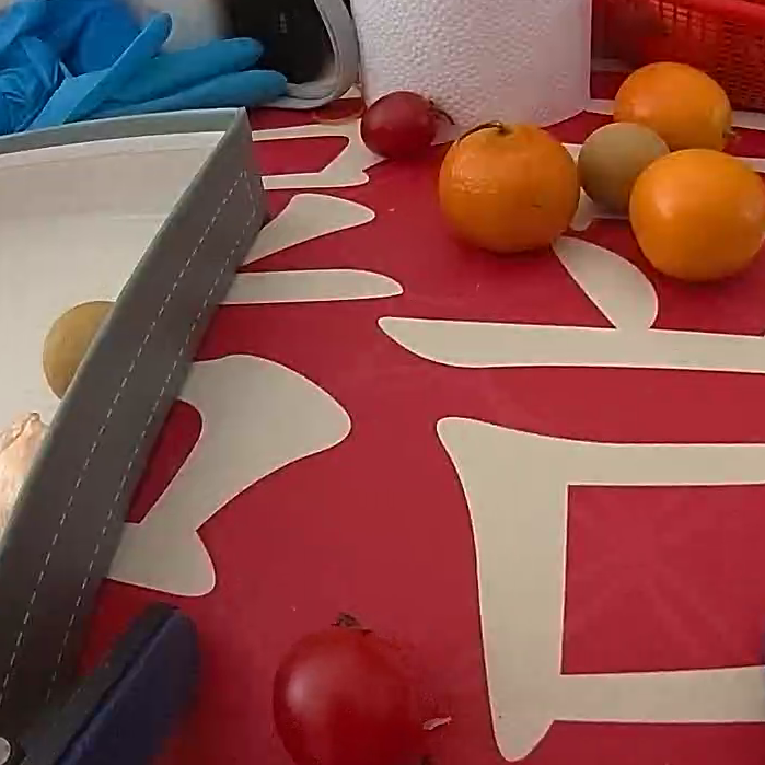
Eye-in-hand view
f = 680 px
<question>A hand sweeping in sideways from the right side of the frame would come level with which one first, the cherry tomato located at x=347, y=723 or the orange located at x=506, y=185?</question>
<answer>the orange</answer>
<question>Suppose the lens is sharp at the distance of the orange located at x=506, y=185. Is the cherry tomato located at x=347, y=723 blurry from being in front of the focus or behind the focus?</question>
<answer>in front of the focus</answer>
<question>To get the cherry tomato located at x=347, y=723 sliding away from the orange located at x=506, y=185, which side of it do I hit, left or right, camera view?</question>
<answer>right</answer>
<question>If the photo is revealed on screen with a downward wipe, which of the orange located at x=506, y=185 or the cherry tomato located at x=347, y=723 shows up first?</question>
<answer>the orange</answer>
